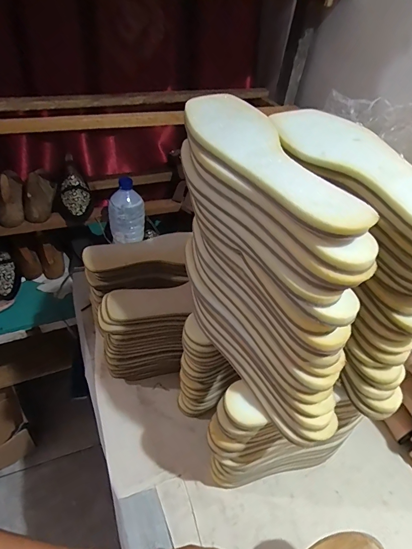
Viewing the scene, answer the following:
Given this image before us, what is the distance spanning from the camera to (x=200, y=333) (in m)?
0.424

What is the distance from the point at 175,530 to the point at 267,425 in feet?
0.776

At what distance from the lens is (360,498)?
0.527 meters

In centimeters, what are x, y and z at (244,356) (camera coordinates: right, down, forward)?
(4.0, 8.6, 37.1)

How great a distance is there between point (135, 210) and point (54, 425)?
80.2 centimetres

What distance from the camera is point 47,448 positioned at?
3.813 feet

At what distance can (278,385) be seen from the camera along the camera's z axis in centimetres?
34.2

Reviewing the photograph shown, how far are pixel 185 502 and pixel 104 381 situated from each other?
0.234 metres

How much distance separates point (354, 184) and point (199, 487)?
0.462 meters

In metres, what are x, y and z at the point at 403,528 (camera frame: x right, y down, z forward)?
(0.283, 0.364, 0.505)

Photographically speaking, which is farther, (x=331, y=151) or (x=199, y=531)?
(x=199, y=531)

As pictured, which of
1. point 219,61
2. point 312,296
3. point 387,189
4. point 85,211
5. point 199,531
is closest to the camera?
point 312,296

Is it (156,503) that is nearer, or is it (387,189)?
(387,189)

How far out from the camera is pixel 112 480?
0.512 meters

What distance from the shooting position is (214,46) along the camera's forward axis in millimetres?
942

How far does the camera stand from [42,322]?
884 mm

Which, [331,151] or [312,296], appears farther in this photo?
[331,151]

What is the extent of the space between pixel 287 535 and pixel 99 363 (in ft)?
1.290

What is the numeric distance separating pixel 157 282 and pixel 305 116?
0.363 metres

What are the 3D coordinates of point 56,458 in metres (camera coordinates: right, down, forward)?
(-0.497, 0.611, 1.171)

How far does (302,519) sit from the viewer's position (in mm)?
498

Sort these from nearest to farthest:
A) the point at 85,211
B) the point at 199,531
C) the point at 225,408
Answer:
the point at 225,408, the point at 199,531, the point at 85,211

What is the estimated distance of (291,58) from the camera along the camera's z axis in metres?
0.888
